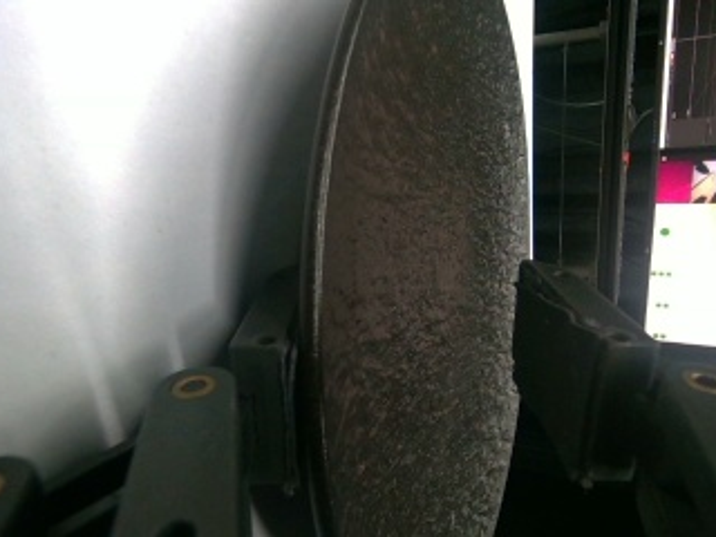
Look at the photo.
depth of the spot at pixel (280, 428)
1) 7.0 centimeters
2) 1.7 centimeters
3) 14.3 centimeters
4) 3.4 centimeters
1
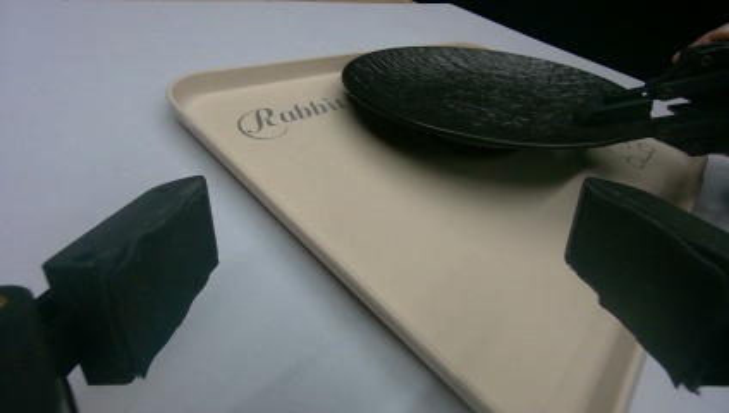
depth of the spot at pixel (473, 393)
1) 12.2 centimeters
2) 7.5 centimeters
1
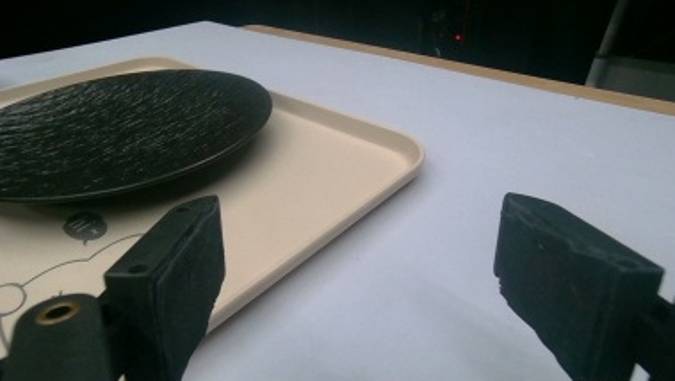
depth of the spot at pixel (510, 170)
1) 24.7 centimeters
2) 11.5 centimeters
1
